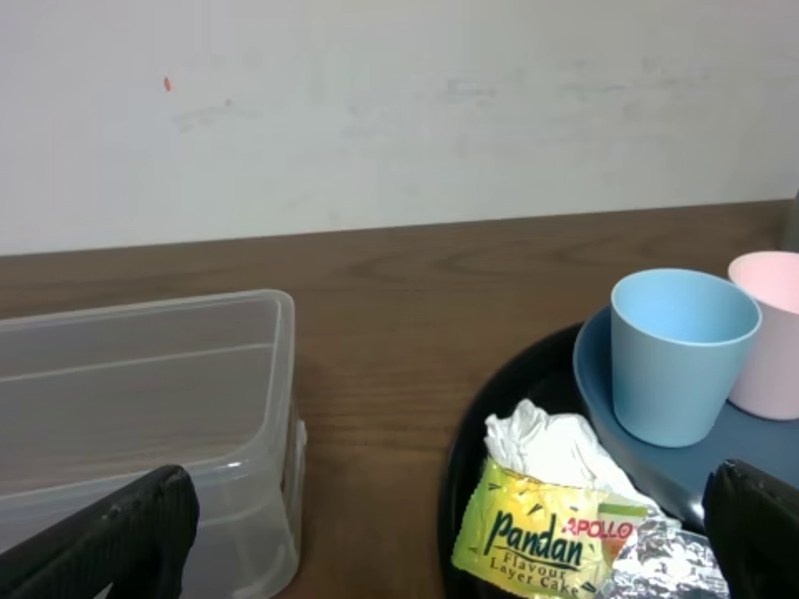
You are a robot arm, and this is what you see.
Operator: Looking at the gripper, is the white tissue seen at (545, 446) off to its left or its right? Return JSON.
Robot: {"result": "right"}
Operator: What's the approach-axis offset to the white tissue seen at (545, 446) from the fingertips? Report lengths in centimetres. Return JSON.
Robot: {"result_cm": 14.1}
